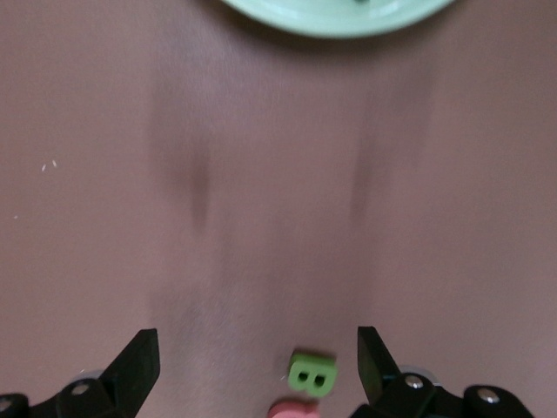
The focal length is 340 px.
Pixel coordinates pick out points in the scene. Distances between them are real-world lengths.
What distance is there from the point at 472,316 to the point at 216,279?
0.175 m

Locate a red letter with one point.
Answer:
(293, 409)

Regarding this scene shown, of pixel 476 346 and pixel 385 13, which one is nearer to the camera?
pixel 385 13

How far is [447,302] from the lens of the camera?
226mm

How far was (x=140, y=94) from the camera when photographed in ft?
0.611

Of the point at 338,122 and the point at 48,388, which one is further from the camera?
the point at 48,388

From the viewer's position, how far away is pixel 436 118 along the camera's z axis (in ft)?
0.649

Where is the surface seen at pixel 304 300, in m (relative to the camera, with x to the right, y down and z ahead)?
(0.015, 0.059, 0.220)

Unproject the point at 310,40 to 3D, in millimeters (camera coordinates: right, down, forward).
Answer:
(16, -93, 184)

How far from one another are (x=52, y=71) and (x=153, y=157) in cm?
6.9

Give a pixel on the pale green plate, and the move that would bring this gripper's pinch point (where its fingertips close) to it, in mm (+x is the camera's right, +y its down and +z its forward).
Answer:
[339,16], offset (40, -156, 2)

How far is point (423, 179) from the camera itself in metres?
0.206

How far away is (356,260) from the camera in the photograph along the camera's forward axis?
21.5 cm

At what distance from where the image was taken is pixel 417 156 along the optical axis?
20.2cm

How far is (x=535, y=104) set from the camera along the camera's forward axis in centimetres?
19.9

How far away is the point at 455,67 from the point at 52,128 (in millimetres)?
232

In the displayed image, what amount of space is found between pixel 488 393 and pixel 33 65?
0.247 metres

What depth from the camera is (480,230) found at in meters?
0.215
